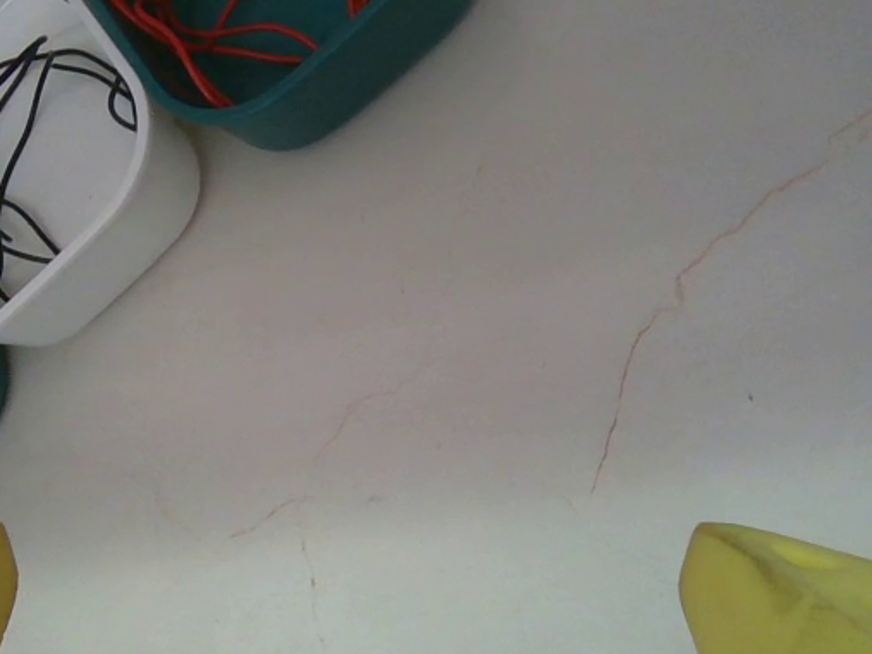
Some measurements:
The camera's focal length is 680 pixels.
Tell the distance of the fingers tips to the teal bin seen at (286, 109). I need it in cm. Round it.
roughly 21 cm
